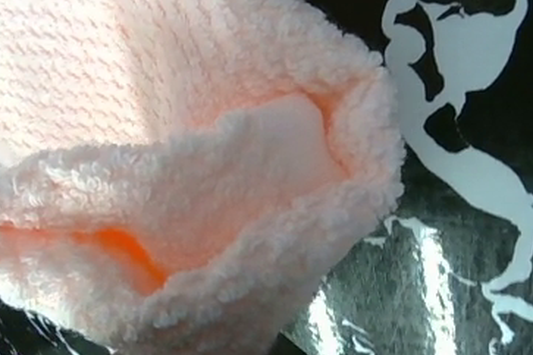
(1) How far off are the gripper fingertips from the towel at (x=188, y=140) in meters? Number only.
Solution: 0.064
